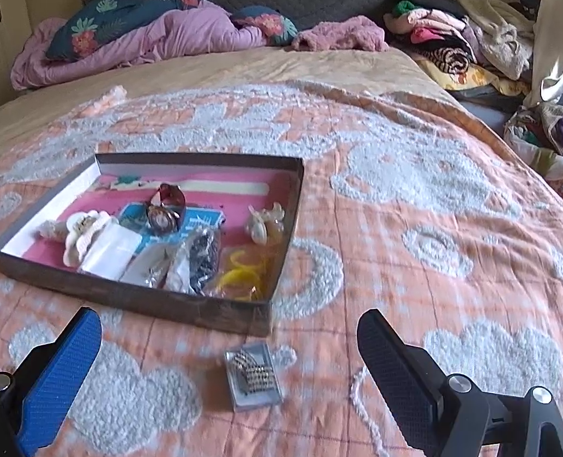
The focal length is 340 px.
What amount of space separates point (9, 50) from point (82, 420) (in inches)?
118.41

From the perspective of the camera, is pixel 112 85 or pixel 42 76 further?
pixel 42 76

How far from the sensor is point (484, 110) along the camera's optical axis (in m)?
1.31

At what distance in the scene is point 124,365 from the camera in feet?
0.73

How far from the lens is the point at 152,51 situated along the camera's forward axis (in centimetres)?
133.9

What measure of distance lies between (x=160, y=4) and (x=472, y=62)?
1569mm

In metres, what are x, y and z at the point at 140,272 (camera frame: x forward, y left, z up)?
(0.277, 0.124, -0.040)

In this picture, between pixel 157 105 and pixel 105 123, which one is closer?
pixel 105 123

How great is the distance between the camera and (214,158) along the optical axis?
0.42 m

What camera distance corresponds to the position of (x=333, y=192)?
39.7cm

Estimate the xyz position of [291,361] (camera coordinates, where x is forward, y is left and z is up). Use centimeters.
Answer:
(22.6, -0.9, -9.4)

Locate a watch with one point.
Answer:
(167, 208)

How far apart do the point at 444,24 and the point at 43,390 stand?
1763mm

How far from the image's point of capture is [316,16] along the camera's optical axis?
168.6 centimetres

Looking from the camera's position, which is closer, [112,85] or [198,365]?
[198,365]

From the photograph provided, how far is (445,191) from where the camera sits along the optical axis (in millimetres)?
401

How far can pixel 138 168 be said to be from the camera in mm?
433

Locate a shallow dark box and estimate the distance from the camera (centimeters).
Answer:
(134,295), 23.8 centimeters

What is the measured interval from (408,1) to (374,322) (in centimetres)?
184.5
